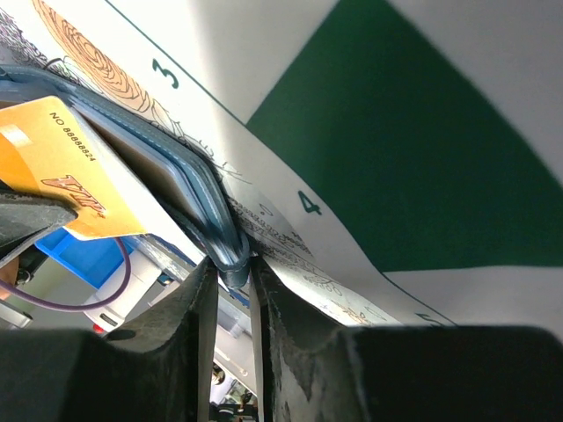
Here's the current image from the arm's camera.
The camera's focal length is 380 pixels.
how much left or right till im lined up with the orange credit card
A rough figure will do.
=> Left 7 centimetres.
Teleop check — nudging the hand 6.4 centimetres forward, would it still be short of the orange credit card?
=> No.
